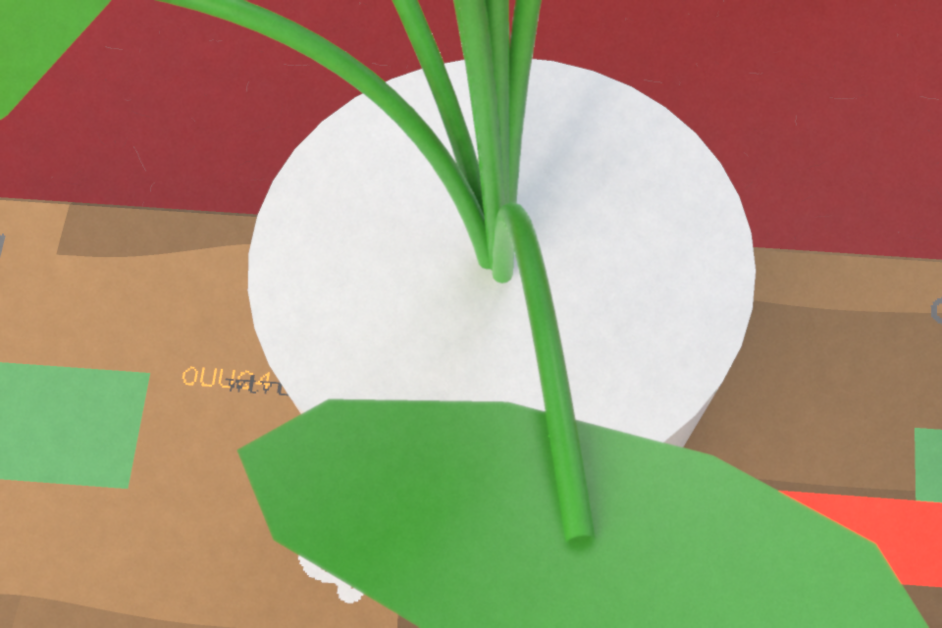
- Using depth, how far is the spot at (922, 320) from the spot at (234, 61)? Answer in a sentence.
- Measured point to point, the spot at (922, 320) and the spot at (234, 61) are 44.7 in apart.
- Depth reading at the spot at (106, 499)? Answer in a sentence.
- The scene depth at the spot at (106, 499) is 17.8 in.
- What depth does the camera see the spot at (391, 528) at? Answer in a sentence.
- The spot at (391, 528) is at a depth of 10.2 in.
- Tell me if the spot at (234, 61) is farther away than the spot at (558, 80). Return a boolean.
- True
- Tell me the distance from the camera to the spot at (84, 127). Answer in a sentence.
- From the look of it, the spot at (84, 127) is 59.9 in from the camera.
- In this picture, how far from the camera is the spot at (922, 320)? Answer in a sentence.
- From the look of it, the spot at (922, 320) is 18.5 in from the camera.
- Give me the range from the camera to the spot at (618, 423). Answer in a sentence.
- From the viewpoint of this photo, the spot at (618, 423) is 14.3 in away.
